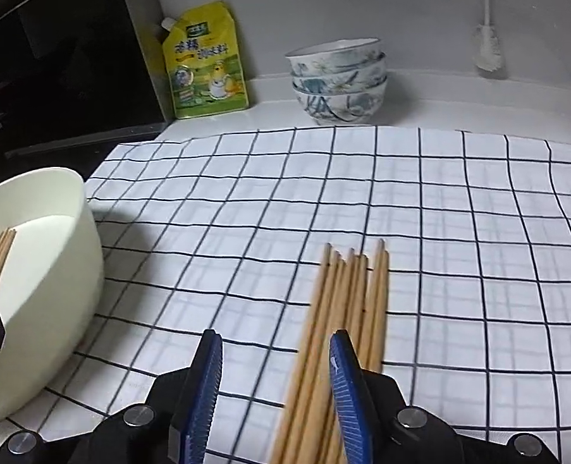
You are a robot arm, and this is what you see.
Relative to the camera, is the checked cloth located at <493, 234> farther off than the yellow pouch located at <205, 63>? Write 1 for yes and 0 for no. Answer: 0
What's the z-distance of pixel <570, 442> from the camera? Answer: about 151 millimetres
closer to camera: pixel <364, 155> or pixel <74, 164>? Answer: pixel <364, 155>
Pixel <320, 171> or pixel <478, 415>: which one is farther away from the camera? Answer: pixel <320, 171>
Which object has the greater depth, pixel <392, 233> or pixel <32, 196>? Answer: pixel <32, 196>
